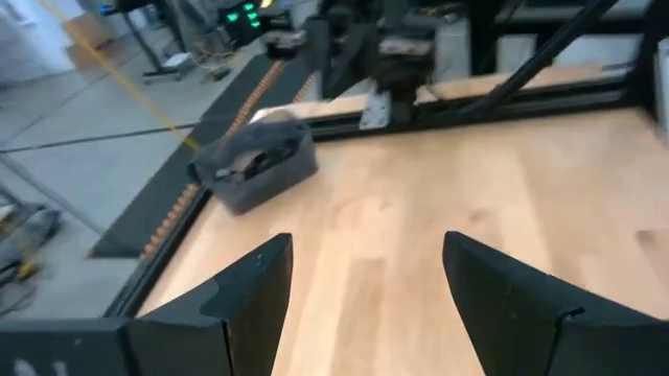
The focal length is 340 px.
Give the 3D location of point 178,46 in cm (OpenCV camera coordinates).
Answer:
(-206.0, -188.4, 435.8)

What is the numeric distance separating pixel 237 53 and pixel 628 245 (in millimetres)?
4579

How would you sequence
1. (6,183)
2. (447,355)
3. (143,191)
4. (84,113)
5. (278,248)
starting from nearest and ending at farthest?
(278,248) < (447,355) < (143,191) < (6,183) < (84,113)

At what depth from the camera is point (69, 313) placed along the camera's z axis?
1.689 meters

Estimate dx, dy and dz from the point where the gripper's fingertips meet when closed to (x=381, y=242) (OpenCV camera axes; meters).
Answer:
(0.050, 0.051, 0.355)

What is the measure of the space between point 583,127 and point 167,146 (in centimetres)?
294.6

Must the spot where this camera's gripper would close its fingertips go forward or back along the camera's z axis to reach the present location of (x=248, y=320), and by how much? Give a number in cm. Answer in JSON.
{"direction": "back", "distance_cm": 4.2}

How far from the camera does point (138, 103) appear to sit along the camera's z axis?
3.827 m

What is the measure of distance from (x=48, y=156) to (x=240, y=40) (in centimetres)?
255.7

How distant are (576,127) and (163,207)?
222.5cm

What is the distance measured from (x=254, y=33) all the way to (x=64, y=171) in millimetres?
2787

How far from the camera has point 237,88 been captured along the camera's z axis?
3396 mm

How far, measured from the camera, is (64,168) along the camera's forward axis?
3063 millimetres

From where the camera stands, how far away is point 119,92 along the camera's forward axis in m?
4.350

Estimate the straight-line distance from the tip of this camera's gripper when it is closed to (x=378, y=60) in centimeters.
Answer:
27.2

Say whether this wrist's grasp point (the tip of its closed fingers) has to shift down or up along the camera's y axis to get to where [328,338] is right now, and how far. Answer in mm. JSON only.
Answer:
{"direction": "down", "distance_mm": 148}

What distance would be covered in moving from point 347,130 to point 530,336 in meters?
0.621

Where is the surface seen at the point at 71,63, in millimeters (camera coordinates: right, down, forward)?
(-4378, -2119, 5521)

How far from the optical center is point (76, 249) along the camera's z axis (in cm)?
209.3

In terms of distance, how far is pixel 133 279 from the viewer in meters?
0.523

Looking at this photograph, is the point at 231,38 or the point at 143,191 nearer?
the point at 143,191

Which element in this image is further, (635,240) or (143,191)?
(143,191)

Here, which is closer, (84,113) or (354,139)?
(354,139)

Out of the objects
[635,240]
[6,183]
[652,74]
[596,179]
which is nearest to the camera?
[635,240]

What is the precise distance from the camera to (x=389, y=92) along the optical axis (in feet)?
2.044

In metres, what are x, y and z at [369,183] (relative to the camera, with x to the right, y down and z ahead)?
(0.054, -0.014, 0.561)

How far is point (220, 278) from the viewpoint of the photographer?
74mm
